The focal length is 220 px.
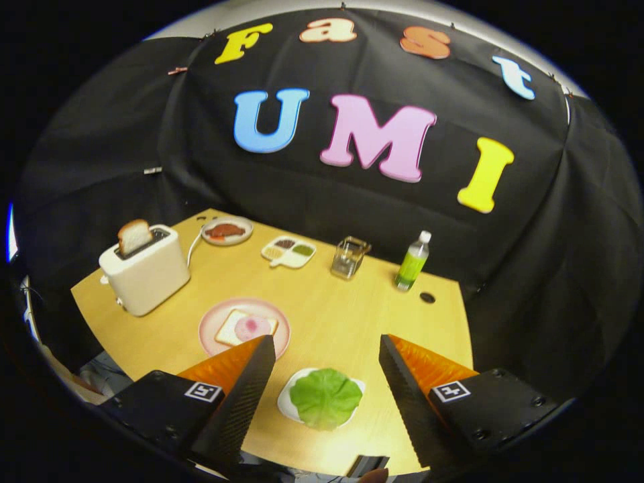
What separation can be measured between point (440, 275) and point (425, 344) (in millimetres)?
463

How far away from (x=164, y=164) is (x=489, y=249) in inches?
62.76

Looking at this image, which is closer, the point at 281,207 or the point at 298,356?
the point at 298,356

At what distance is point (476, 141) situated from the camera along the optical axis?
0.507 meters

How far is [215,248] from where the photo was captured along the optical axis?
70.6 cm

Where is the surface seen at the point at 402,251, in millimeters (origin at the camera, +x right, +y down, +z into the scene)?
(309, 44, 809)

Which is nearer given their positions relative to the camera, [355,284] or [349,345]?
[349,345]

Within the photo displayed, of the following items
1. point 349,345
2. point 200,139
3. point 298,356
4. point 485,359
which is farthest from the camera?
point 200,139

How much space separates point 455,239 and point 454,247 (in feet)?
0.119

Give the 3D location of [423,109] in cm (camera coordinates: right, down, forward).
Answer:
(30.9, -48.2, 51.7)

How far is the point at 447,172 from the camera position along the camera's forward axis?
1.974 feet

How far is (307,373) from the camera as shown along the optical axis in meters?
0.340

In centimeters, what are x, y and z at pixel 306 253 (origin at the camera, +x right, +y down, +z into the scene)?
(-5.2, 4.7, 72.3)

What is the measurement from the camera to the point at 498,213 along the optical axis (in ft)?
1.965

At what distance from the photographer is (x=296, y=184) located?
0.807 m

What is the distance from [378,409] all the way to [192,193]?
1.249 meters

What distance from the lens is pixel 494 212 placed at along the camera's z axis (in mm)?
605

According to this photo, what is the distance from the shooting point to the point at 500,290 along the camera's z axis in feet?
2.207

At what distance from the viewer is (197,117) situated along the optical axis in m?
0.757

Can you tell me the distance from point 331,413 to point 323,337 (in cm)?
20.1

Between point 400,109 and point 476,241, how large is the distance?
0.604 m

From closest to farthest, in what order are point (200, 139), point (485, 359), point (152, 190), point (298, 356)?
point (298, 356) → point (485, 359) → point (200, 139) → point (152, 190)

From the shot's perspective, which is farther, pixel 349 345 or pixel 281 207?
pixel 281 207
